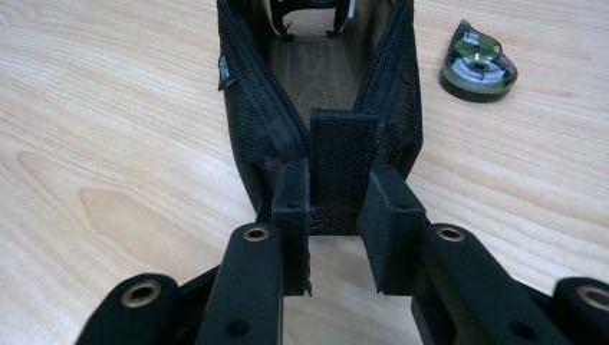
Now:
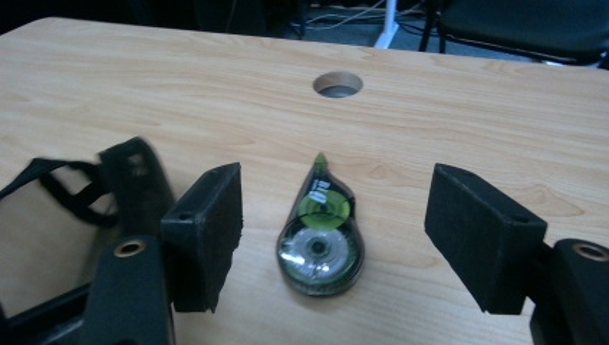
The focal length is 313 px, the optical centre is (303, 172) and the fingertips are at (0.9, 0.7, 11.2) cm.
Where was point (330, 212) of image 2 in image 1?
[484, 49]
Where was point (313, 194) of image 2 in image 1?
[466, 39]
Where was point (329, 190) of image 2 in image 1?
[479, 38]
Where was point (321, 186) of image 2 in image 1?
[471, 35]
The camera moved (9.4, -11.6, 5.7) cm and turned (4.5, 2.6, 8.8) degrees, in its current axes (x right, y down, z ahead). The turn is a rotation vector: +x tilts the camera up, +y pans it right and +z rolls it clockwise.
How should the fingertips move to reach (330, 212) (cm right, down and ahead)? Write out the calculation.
Same point in image 1: (484, 49)
Lens distortion: small
With the camera's turn undone = (484, 49) rotated by (-4.5, -2.6, -8.8) degrees = (443, 55)
Disparity in y = 55 - 212 = -157 px
Pixels from centre = 55 - 172 = -117 px
Depth = (focal length * move down - pixels from centre * move ahead) / disparity = (313 * (-11.6) - (-117) * 5.7) / (-157) = (-3630.8 - (-666.9)) / (-157) = -2963.9 / (-157) = 18.9 cm
Right of the camera = (x - centre x) * depth / focal length = (330 - 303) * 18.9 / 313 = 1.6 cm
Down from the camera = (y - centre y) * depth / focal length = (212 - 172) * 18.9 / 313 = 2.4 cm
Offset = (right, down, depth) - fingertips = (1.6, 2.4, 18.9) - (0.9, 0.7, 11.2) = (0.7, 1.7, 7.7) cm
Between the fingers? no
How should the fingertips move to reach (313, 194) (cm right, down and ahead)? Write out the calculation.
Same point in image 1: (466, 39)
Lens distortion: small
With the camera's turn undone = (466, 39) rotated by (-4.5, -2.6, -8.8) degrees = (425, 49)
Disparity in y = 49 - 194 = -145 px
Pixels from centre = 49 - 172 = -123 px
Depth = (focal length * move down - pixels from centre * move ahead) / disparity = (313 * (-11.6) - (-123) * 5.7) / (-145) = (-3630.8 - (-701.1)) / (-145) = -2929.7 / (-145) = 20.2 cm
Right of the camera = (x - centre x) * depth / focal length = (313 - 303) * 20.2 / 313 = 0.6 cm
Down from the camera = (y - centre y) * depth / focal length = (194 - 172) * 20.2 / 313 = 1.4 cm
Offset = (right, down, depth) - fingertips = (0.6, 1.4, 20.2) - (0.9, 0.7, 11.2) = (-0.3, 0.7, 9.0) cm
Between the fingers? no
